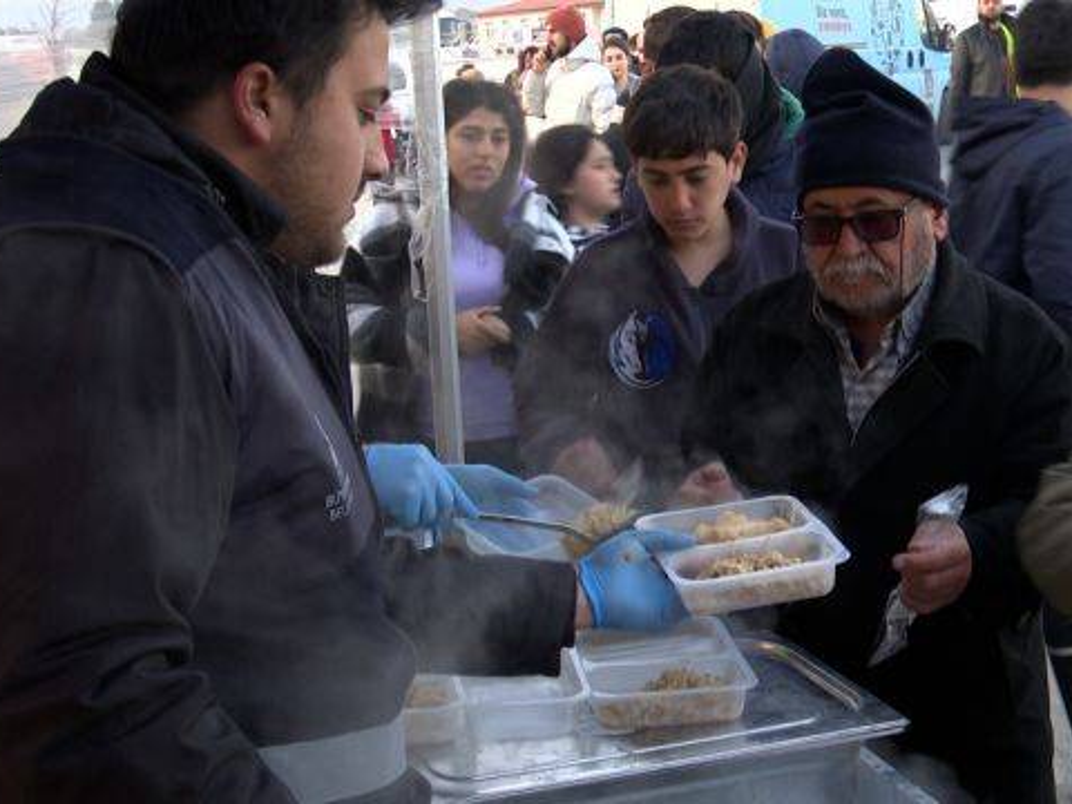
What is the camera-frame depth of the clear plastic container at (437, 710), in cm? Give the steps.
Opposite edges: (433, 674), (433, 746)
True size parallel to the image plane: about 10.0 cm
Size in pixels = 746 - 674 = 72 px
Focal length: about 1260 px
Distance from the camera = focal length * true size / size in pixels = 1260 * 10.0 / 72 = 175.0 cm
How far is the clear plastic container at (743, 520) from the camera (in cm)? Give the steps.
Opposite edges: (638, 529), (813, 513)
True size parallel to the image plane: about 28.6 cm
Size in pixels = sqrt((813 - 638)^2 + (529 - 513)^2) = 176 px
Distance from the camera = focal length * true size / size in pixels = 1260 * 28.6 / 176 = 204.8 cm
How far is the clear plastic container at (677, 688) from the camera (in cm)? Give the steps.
Opposite edges: (582, 685), (755, 683)
True size parallel to the image plane: about 24.5 cm
Size in pixels = sqrt((755 - 582)^2 + (685 - 683)^2) = 173 px
Distance from the camera = focal length * true size / size in pixels = 1260 * 24.5 / 173 = 178.4 cm
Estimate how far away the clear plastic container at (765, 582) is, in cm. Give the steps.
Opposite edges: (674, 586), (848, 556)
True size parallel to the image plane: about 24.7 cm
Size in pixels = sqrt((848 - 674)^2 + (586 - 556)^2) = 177 px
Distance from the camera = focal length * true size / size in pixels = 1260 * 24.7 / 177 = 175.8 cm
